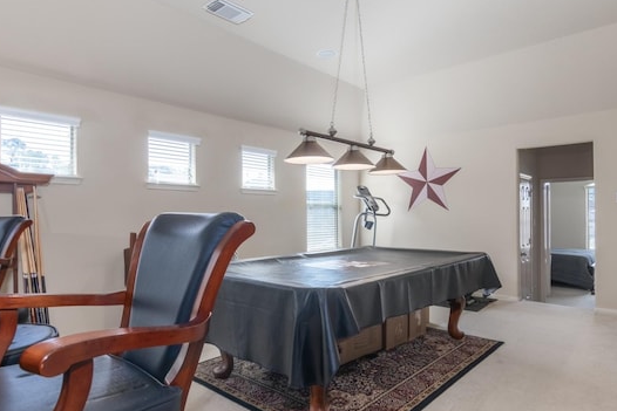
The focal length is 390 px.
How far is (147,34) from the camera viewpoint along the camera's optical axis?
12.2 ft

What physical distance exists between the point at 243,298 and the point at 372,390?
1134 mm

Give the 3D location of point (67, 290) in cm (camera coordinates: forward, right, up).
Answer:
(372, -234, -83)

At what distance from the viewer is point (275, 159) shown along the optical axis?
584 cm

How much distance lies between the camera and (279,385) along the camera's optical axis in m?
2.75

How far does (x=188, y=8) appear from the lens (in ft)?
12.0

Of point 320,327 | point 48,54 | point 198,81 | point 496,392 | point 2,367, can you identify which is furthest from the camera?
point 198,81

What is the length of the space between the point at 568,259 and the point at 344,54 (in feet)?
19.3

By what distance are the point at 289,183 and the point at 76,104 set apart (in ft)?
9.85

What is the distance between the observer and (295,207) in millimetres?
6067

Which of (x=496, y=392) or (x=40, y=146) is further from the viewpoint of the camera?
(x=40, y=146)

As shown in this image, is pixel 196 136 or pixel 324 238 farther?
pixel 324 238

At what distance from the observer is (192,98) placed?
464cm

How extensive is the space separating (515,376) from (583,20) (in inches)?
141

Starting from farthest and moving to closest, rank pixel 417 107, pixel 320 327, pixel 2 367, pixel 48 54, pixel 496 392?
pixel 417 107
pixel 48 54
pixel 496 392
pixel 320 327
pixel 2 367

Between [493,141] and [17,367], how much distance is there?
5.87 m

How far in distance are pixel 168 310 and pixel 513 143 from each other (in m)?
5.43

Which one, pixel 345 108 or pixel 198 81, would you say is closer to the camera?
pixel 198 81

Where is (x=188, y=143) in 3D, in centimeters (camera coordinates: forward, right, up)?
(478, -147, 76)

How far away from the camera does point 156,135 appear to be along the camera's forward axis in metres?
4.45

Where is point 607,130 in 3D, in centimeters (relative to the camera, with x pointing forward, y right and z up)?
(479, 358, 89)

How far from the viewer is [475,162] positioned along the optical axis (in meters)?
5.83

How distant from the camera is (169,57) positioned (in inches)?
159
